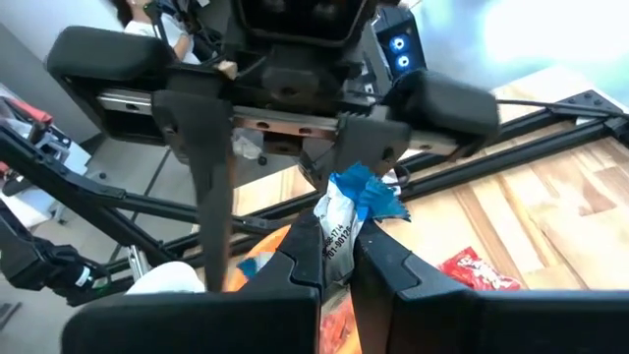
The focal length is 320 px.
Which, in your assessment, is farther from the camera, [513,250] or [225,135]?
[513,250]

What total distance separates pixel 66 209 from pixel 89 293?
10.660 ft

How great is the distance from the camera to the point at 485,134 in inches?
5.36

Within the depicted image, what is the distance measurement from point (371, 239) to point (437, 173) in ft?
1.422

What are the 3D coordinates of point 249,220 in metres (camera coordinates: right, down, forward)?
(-0.105, 0.076, 0.533)

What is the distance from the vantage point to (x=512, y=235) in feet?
1.267

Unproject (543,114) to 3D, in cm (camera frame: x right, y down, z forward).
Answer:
(34.1, -8.9, 46.7)

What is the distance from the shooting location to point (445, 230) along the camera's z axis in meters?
0.430

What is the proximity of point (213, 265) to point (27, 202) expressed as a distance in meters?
4.177

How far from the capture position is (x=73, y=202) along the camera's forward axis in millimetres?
467

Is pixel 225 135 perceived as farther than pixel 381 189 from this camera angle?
Yes

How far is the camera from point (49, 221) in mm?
3312

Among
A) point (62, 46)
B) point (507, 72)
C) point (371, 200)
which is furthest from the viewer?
point (507, 72)

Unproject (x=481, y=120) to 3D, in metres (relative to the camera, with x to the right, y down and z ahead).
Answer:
(0.071, -0.023, 0.133)

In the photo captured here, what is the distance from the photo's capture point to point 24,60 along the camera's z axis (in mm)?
3570

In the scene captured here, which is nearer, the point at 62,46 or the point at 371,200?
the point at 371,200

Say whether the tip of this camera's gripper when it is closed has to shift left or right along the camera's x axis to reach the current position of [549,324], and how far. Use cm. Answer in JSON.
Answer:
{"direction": "right", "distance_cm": 1.6}

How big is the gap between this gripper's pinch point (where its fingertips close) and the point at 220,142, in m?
0.059

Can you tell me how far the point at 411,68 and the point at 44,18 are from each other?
375.6 centimetres

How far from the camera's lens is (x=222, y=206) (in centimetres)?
12.5

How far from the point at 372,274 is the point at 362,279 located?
1.0cm

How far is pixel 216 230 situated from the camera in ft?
0.404

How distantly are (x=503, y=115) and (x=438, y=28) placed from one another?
257.3cm

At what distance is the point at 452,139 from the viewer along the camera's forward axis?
0.500 ft

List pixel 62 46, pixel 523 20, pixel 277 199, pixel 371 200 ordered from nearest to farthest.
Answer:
1. pixel 371 200
2. pixel 62 46
3. pixel 277 199
4. pixel 523 20

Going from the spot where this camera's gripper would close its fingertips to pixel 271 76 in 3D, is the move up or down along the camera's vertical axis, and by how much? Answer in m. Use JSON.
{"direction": "up", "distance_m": 0.058}

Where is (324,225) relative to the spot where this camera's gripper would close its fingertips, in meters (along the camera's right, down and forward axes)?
(-0.007, -0.004, -0.017)
